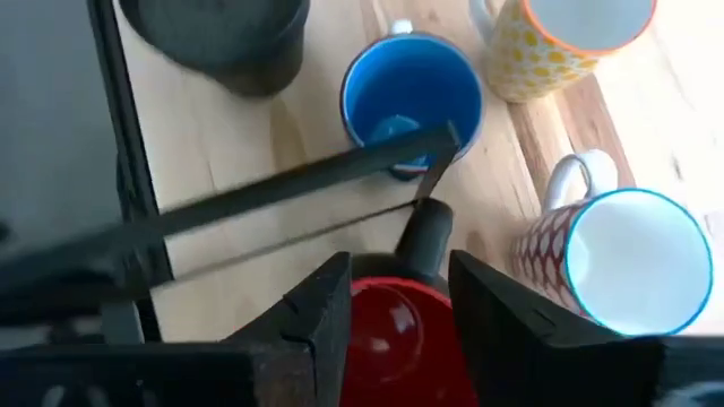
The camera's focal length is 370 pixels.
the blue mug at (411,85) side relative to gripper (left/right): right
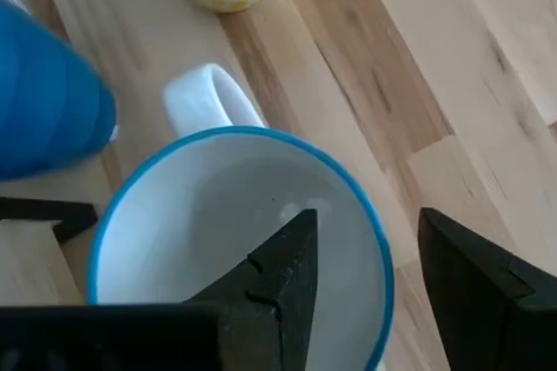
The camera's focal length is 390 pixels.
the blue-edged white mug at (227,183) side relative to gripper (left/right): left
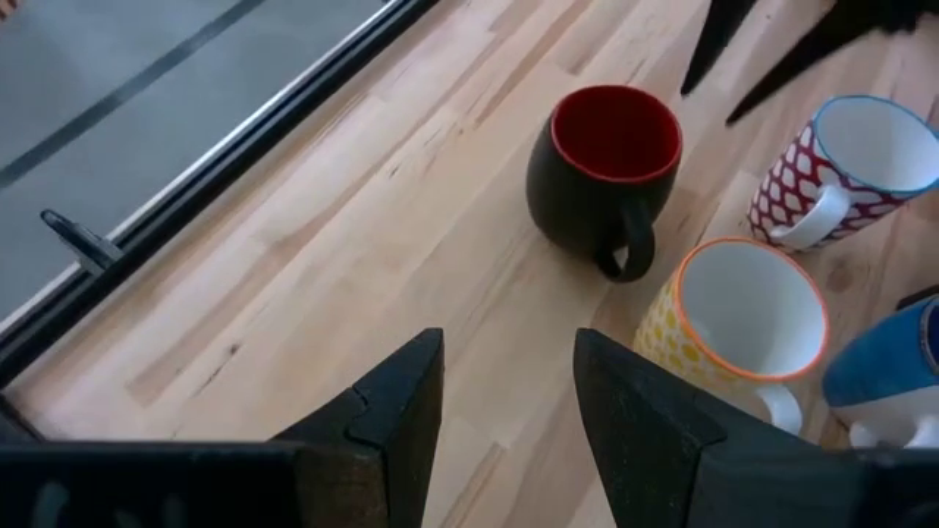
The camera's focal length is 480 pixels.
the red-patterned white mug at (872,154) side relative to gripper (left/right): right
